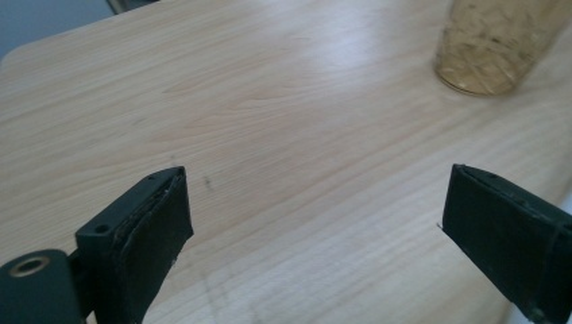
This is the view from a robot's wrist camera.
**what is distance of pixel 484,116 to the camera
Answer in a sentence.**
Pixel 484,116 lies at roughly 0.23 m from the camera.

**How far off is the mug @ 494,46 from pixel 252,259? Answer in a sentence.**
The Euclidean distance from pixel 252,259 to the mug @ 494,46 measures 0.22 m.

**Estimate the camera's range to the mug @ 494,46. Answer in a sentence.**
The camera is separated from the mug @ 494,46 by 0.20 m.

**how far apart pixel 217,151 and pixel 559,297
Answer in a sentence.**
The distance from pixel 217,151 to pixel 559,297 is 0.21 m.

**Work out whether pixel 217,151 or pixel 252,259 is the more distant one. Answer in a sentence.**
When pixel 217,151 and pixel 252,259 are compared by camera distance, the farther is pixel 217,151.

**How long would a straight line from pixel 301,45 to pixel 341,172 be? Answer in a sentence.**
The Euclidean distance from pixel 301,45 to pixel 341,172 measures 0.16 m.

